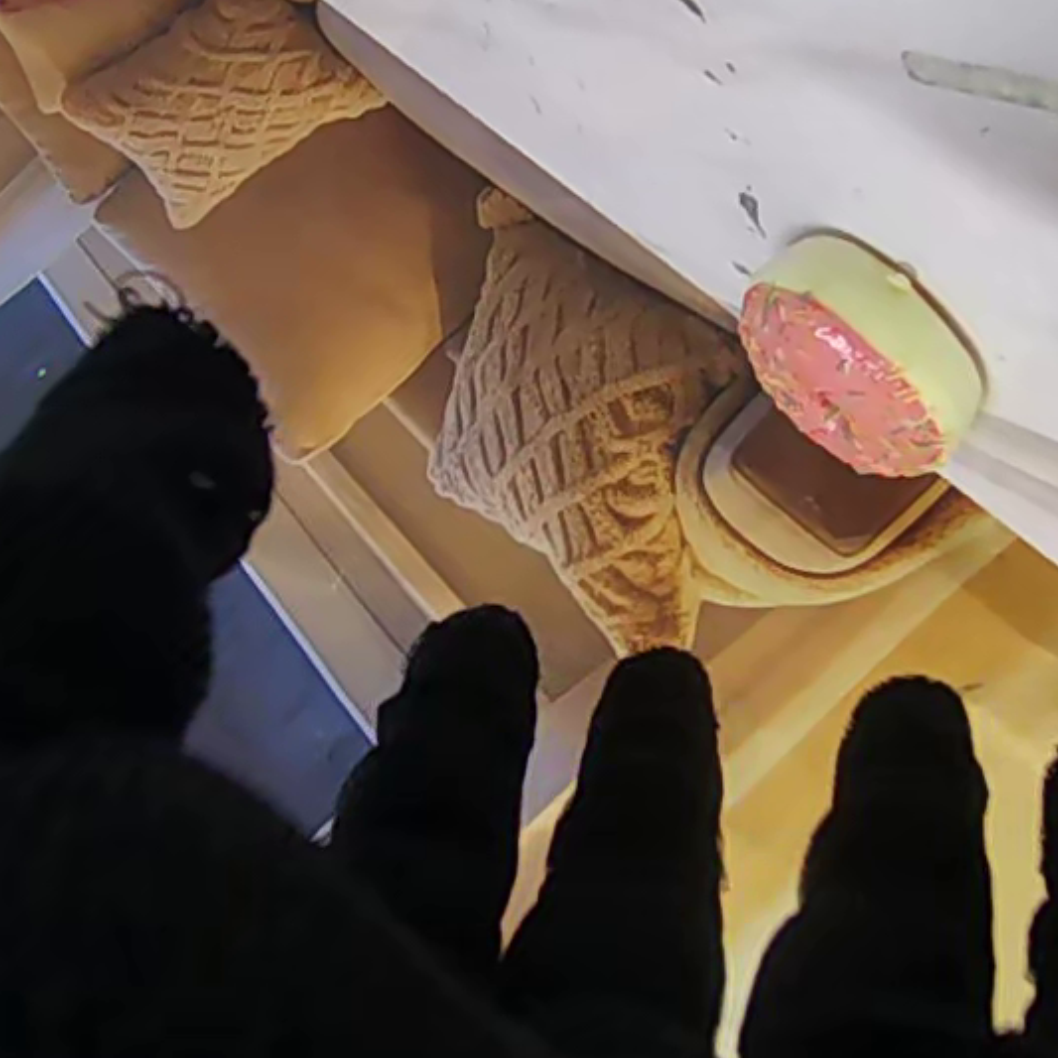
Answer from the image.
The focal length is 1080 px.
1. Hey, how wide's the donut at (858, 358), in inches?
Around 3.0in
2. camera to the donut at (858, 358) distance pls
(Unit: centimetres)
Around 30.6cm
